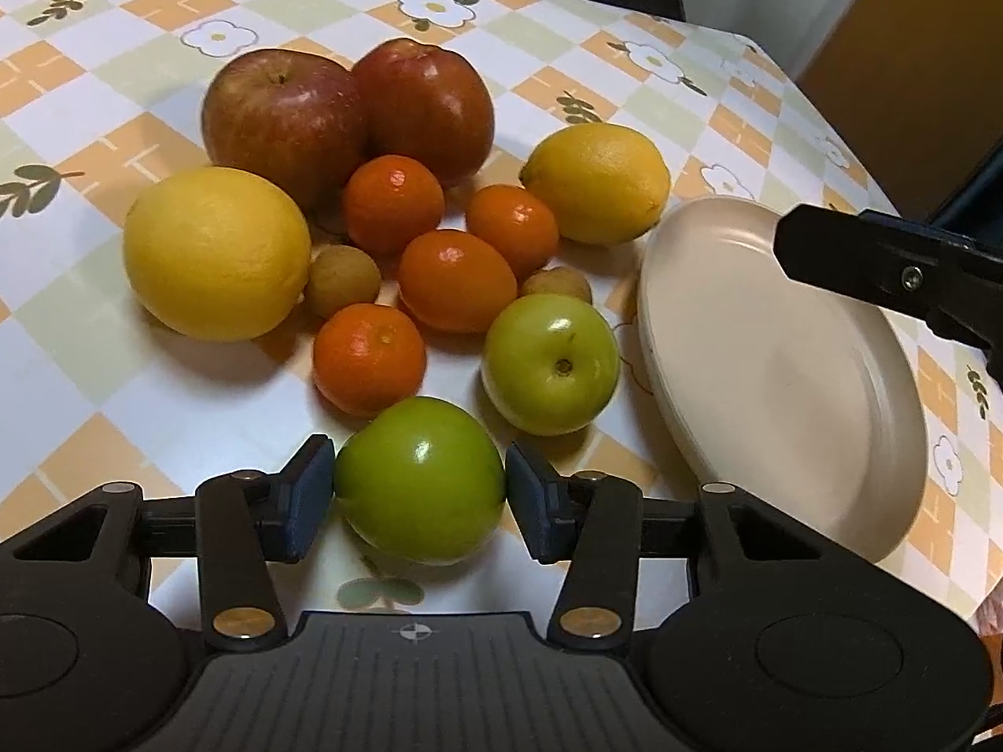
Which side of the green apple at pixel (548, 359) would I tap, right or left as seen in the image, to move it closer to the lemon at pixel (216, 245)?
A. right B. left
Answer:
A
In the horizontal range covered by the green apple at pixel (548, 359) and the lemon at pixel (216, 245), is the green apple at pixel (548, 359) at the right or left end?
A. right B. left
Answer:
A
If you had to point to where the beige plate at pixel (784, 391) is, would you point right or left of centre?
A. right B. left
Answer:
A
